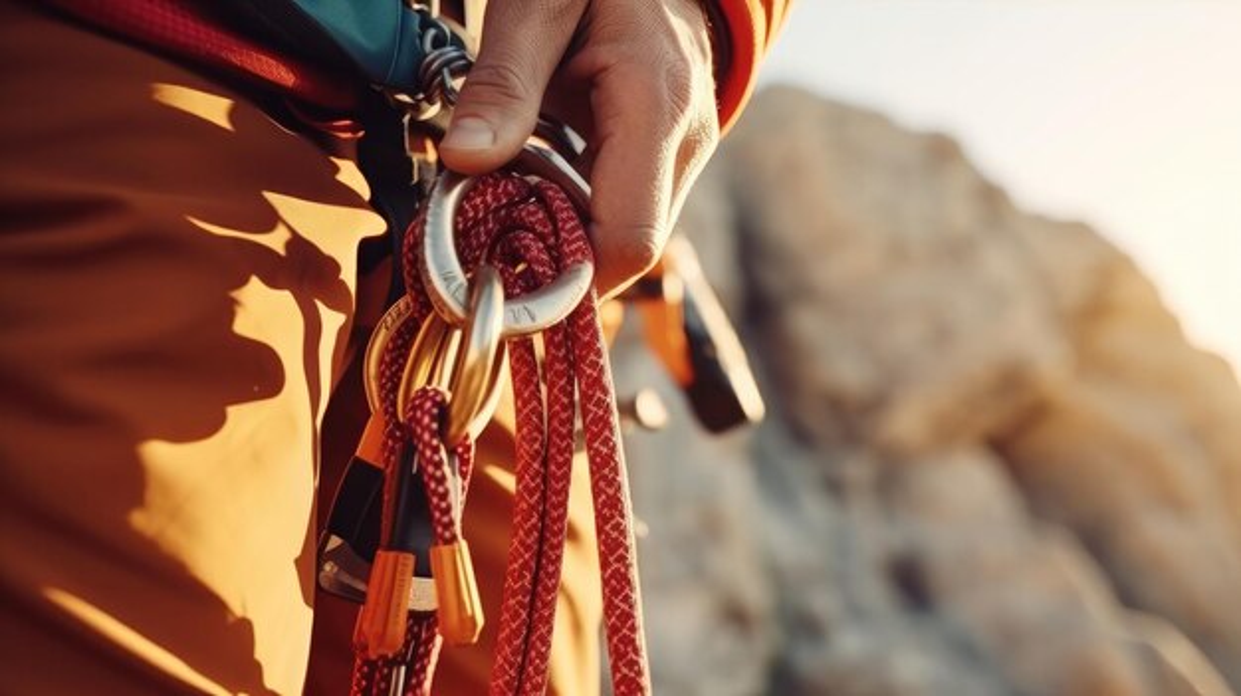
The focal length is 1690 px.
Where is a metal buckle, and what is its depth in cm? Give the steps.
Location: (454, 274)
Opposite edges: (441, 312), (577, 173)
Apparent size = sqrt((577 - 441)^2 + (312 - 173)^2) = 194 px
True size ≈ 5.5 cm
Distance = focal length * true size / apparent size = 1690 * 5.5 / 194 = 47.9 cm
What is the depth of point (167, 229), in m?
0.459
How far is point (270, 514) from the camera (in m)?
0.454
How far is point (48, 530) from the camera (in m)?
0.412
